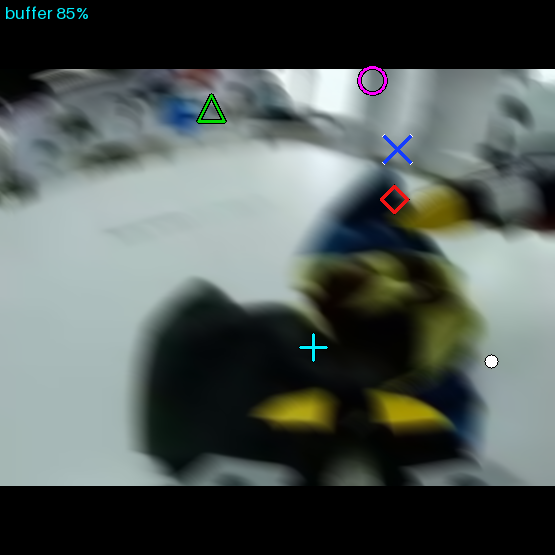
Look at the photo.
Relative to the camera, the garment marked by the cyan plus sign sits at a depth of 0.14 m.
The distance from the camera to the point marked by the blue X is 3.55 m.
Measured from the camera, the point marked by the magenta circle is 3.53 m away.
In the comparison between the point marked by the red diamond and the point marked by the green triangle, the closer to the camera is the point marked by the red diamond.
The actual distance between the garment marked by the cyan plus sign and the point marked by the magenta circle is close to 4.78 m.
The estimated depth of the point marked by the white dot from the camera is 0.17 m.
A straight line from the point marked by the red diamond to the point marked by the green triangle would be 5.48 m long.
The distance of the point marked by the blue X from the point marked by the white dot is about 4.16 m.
